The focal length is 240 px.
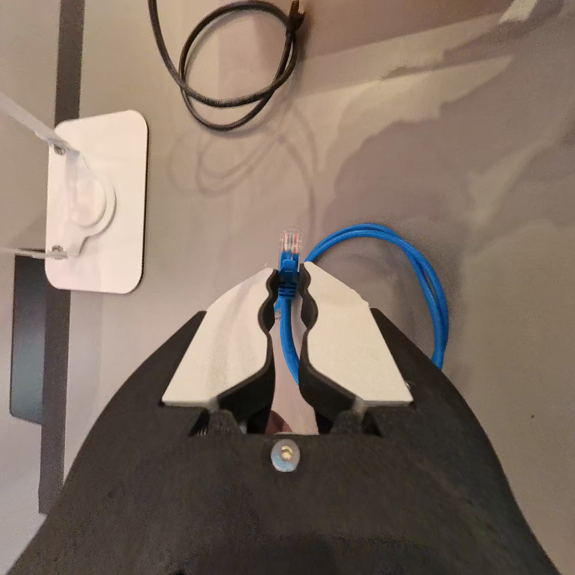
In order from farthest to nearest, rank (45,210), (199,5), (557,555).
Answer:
(45,210), (199,5), (557,555)

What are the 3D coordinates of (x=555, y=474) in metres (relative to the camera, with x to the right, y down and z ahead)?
(0.210, 0.147, 0.189)

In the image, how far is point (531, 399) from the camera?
0.193 metres

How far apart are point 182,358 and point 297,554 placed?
0.176ft

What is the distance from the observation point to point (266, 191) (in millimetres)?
254

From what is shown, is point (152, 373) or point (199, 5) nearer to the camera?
point (152, 373)

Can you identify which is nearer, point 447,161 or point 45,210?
point 447,161

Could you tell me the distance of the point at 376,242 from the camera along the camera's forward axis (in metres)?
0.225

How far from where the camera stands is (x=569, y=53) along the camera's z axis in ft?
0.609

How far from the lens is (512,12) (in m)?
0.196

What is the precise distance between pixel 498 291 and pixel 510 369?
6.3cm

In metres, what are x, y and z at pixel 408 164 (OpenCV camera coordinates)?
(0.109, -0.110, 0.217)

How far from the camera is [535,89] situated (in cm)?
19.2

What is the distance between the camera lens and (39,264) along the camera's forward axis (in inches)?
13.77

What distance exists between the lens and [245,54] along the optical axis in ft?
0.855

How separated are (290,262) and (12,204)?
495 millimetres

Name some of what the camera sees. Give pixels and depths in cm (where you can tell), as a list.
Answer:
- white base plate (102, 202): 30.2 cm
- blue cord (432, 280)

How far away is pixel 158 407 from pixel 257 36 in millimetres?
356
